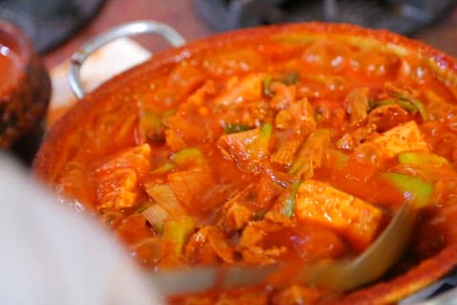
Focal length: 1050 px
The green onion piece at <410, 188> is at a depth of 0.626 meters.
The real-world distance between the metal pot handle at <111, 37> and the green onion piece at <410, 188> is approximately 0.278 meters.
